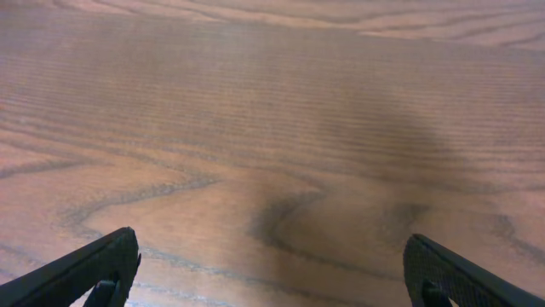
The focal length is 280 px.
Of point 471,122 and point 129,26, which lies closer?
point 471,122

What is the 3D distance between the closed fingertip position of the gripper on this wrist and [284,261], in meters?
0.104

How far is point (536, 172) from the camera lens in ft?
0.717

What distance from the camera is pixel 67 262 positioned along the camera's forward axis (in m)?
0.067

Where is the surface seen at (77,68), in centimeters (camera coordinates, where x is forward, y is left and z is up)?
(27.0, 19.0, 8.2)

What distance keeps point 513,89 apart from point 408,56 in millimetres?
98

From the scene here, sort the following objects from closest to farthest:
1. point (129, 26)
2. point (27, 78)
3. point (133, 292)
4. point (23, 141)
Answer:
point (133, 292) < point (23, 141) < point (27, 78) < point (129, 26)

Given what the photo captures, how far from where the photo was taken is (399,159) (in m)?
0.225

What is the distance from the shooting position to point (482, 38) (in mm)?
287

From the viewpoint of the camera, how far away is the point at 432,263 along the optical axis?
80mm

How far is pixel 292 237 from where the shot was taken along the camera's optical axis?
19.7 centimetres

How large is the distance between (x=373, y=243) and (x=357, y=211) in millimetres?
24

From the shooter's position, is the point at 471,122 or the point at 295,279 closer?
the point at 295,279

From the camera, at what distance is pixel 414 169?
0.220 metres

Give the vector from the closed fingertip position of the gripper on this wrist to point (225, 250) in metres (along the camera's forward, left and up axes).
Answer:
(0.098, 0.031, -0.034)

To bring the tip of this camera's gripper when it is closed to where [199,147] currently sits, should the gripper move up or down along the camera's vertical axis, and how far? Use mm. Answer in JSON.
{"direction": "up", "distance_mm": 38}

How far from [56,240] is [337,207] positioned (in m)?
0.205

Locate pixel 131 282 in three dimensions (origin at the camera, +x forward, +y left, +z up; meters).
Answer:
(0.092, 0.046, -0.044)

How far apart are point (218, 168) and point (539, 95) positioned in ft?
0.984

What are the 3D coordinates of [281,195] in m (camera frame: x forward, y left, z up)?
(0.211, -0.009, -0.033)

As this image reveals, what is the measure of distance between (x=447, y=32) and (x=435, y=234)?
0.220 meters

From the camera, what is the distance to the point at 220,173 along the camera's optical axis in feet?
0.719

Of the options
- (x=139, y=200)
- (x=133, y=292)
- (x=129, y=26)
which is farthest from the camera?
(x=129, y=26)

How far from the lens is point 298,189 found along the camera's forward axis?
0.699 ft

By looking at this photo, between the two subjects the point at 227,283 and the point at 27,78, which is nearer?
the point at 227,283

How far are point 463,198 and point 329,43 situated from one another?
18.7 cm

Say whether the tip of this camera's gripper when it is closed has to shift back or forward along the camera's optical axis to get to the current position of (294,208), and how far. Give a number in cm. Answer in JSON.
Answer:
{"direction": "forward", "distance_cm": 11.2}
